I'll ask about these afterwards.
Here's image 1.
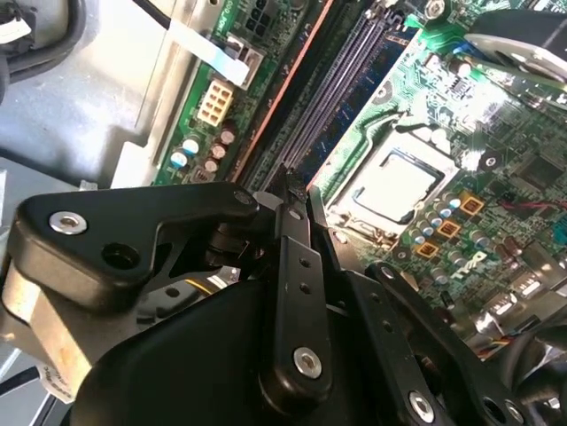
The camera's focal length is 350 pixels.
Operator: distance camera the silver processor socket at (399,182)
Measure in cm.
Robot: 19.0 cm
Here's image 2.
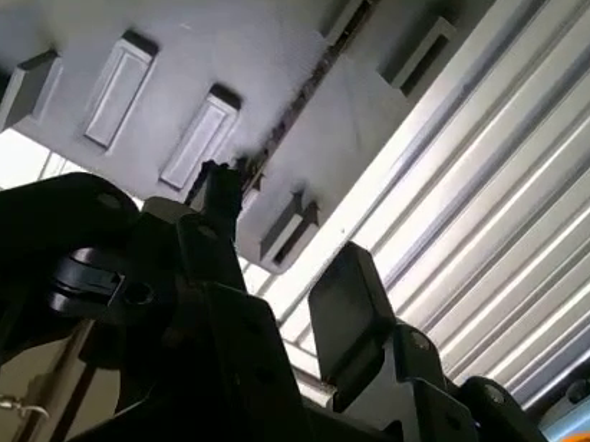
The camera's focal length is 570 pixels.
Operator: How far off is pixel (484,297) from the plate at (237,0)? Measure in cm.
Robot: 22.0 cm
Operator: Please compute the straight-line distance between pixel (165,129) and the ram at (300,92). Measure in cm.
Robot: 7.0 cm
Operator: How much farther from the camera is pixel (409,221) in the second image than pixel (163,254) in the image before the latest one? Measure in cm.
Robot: 23.4 cm
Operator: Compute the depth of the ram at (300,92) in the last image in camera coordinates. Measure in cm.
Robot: 28.2 cm
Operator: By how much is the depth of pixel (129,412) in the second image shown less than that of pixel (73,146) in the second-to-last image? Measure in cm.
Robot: 12.7 cm
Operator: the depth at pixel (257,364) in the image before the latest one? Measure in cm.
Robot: 6.6 cm
